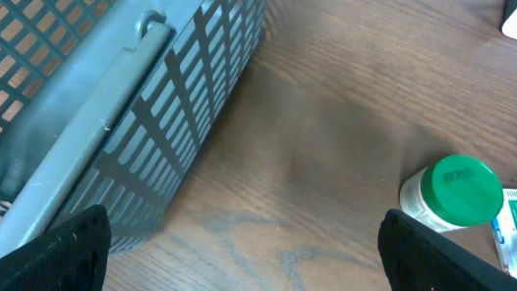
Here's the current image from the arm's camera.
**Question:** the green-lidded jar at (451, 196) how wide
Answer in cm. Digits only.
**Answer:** 7

